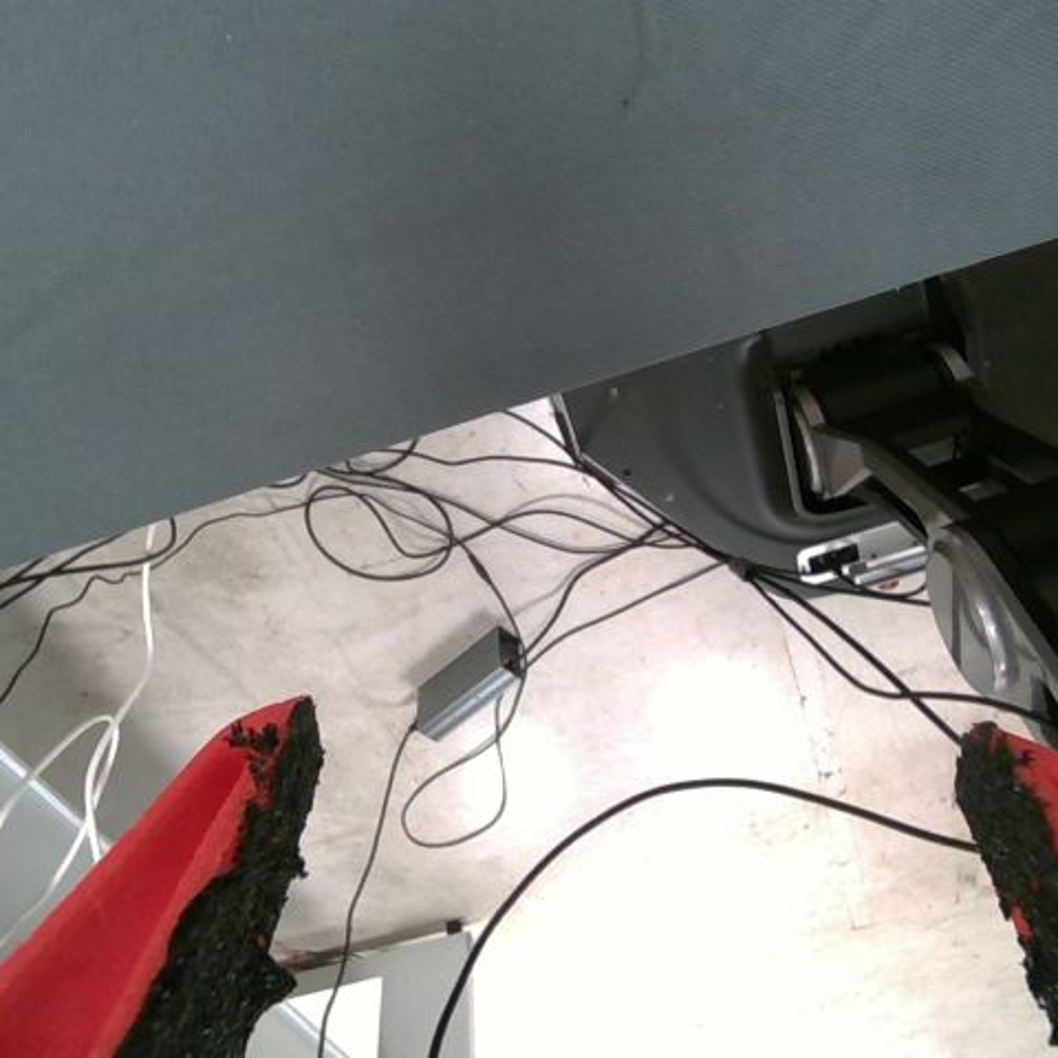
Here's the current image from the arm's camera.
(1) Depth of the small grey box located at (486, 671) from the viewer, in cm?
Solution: 152.6cm.
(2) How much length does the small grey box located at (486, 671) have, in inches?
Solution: 9.3in.
